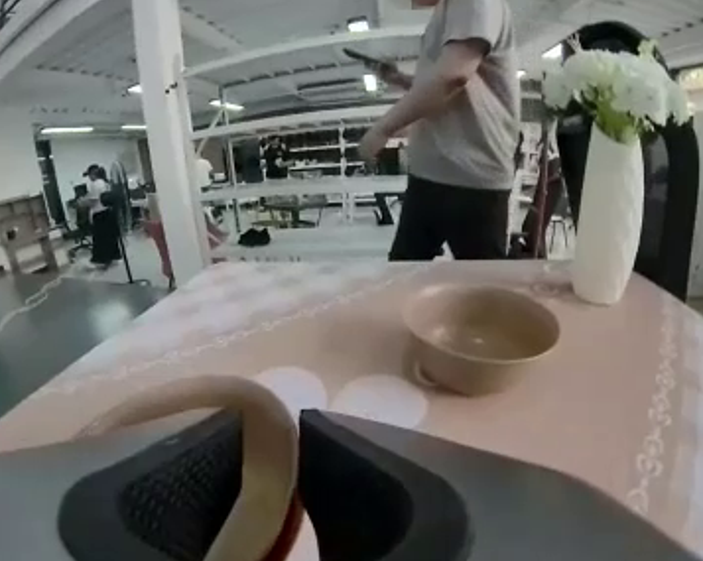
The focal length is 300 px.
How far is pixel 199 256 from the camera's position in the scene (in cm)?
187.1

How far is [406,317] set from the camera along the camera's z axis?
0.23 m

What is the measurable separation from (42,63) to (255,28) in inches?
99.64

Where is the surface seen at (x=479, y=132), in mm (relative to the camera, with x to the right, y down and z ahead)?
(359, -386, 754)

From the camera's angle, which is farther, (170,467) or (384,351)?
(384,351)

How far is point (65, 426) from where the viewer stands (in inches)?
5.80

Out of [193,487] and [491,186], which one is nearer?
[193,487]

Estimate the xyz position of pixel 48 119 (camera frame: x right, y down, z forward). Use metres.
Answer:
(-4.624, -2.608, 2.733)

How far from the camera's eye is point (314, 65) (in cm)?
179.5

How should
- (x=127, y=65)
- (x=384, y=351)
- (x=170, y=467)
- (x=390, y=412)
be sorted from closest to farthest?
(x=170, y=467), (x=390, y=412), (x=384, y=351), (x=127, y=65)

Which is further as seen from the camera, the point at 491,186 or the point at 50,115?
the point at 50,115

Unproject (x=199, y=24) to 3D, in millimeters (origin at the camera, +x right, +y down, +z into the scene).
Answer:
(-1434, -2730, 2222)

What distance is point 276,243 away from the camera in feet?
6.73

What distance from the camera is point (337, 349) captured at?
0.27 meters

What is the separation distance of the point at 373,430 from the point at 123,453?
0.244 ft

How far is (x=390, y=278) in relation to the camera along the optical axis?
413 mm

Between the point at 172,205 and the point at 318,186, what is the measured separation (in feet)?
3.25

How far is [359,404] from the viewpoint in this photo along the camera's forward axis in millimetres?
206

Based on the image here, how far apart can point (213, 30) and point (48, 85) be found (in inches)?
95.21

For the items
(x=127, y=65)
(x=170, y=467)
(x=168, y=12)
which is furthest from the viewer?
(x=127, y=65)

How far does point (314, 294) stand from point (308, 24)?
383.2cm

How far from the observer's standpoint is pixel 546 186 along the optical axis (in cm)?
185.7

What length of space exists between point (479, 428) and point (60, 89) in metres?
5.27
